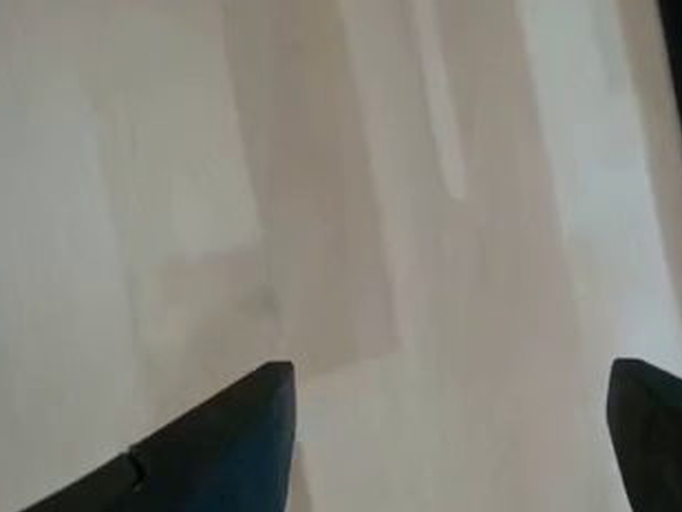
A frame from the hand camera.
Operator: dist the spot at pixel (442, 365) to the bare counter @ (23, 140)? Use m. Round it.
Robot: roughly 0.17 m
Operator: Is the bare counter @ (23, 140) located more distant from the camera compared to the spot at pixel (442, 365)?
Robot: no
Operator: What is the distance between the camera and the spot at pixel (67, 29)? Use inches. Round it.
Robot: roughly 9 in
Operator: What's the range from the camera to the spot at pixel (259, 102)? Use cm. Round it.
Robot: roughly 26 cm
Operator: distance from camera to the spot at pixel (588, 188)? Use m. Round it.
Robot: roughly 0.33 m
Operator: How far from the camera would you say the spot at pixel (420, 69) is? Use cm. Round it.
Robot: roughly 29 cm
